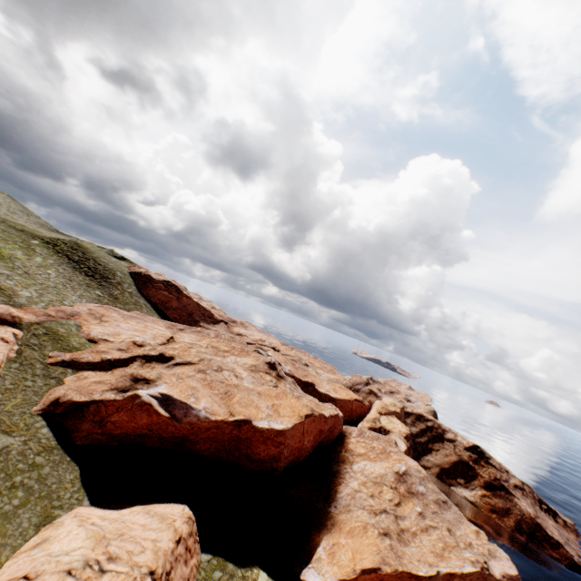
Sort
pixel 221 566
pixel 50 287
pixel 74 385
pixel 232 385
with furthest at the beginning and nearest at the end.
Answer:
pixel 50 287, pixel 232 385, pixel 74 385, pixel 221 566

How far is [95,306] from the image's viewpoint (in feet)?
150

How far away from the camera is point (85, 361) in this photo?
31750 millimetres

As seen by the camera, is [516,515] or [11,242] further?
[516,515]

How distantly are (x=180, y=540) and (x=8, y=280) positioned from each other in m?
37.8

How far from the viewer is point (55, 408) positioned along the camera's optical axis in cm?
2483

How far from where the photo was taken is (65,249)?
5631 centimetres

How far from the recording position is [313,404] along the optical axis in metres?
47.7

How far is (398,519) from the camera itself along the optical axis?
33.1m

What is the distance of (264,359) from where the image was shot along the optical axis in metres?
55.4

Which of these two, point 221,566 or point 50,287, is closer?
point 221,566

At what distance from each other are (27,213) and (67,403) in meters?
76.7

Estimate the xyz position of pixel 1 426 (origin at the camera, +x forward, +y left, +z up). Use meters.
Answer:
(21.59, 21.49, -10.09)

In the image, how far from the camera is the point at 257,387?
41375 mm

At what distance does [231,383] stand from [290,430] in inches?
425

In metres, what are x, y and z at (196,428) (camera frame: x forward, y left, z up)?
(28.08, 9.08, -13.29)

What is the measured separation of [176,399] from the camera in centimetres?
2792

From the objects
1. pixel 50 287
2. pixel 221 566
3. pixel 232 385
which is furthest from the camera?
pixel 50 287

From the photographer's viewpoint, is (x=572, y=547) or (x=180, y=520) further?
(x=572, y=547)

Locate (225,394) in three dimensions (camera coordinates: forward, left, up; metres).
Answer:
(36.28, 8.11, -12.98)

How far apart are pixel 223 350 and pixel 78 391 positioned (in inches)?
1213

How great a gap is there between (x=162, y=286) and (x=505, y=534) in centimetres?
8264

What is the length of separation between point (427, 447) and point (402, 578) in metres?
47.4
